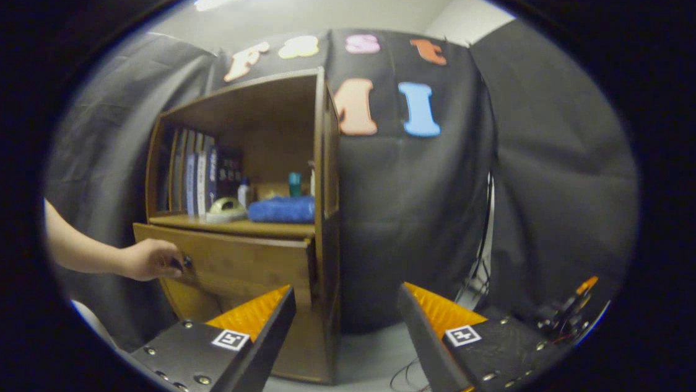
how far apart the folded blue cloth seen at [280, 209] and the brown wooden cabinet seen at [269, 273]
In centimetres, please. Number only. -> 18.4
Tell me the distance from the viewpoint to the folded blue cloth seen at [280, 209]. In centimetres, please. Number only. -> 47.0
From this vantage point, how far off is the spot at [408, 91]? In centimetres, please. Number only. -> 85.7
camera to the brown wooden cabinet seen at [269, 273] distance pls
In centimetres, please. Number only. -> 34.5
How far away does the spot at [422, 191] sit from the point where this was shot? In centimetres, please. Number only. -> 86.2
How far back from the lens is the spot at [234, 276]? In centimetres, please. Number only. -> 34.6
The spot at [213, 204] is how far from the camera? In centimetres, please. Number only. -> 59.9
